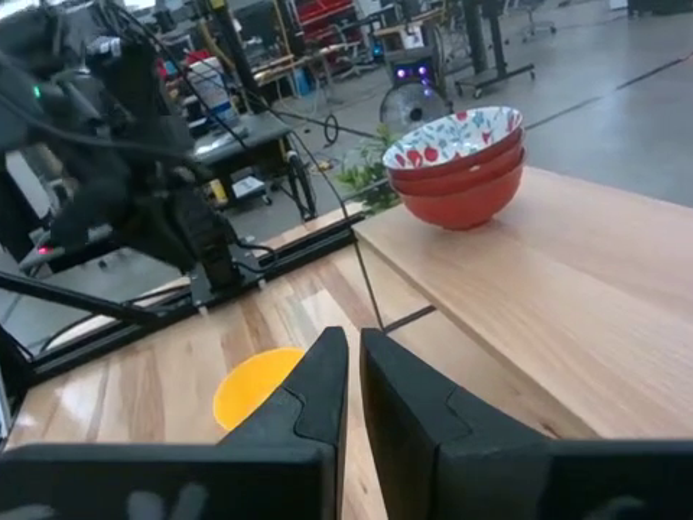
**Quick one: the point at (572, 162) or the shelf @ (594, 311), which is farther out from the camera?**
the point at (572, 162)

